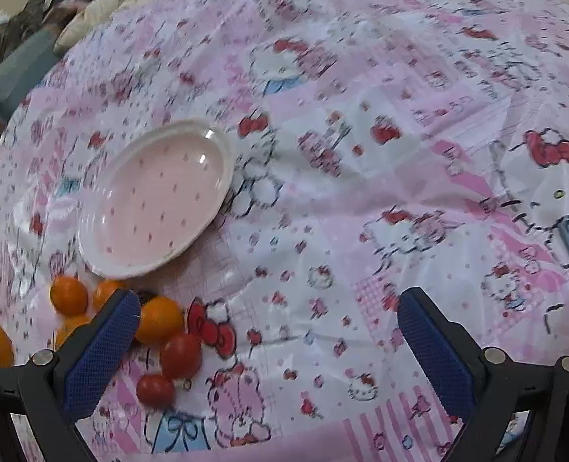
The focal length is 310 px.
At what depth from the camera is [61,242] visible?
1.025ft

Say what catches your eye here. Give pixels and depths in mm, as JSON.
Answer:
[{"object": "plate", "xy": [156, 196], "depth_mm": 323}, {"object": "pink Hello Kitty cloth", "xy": [408, 171], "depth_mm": 244}, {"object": "tangerines", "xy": [161, 319], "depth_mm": 217}]

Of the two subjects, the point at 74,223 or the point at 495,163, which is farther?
the point at 74,223

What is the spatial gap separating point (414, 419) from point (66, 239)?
391 millimetres

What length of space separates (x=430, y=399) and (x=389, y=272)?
92mm

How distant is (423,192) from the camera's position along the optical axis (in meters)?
0.232

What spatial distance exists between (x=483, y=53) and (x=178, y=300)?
16.40 inches

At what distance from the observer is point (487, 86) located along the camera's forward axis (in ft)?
0.783

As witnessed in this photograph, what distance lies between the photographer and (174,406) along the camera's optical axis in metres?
0.197

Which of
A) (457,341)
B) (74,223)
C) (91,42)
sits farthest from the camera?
(91,42)

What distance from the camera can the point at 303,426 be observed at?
16.2 cm

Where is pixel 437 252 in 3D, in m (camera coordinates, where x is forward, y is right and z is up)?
(0.201, 0.109, -0.017)

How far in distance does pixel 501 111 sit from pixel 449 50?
108mm

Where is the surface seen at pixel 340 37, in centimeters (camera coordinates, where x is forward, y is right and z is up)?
(33.0, 7.4, 24.0)

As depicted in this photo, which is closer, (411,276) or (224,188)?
(411,276)

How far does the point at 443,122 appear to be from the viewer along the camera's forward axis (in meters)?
0.245

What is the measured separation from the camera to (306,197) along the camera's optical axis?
259mm

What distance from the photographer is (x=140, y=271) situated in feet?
0.797
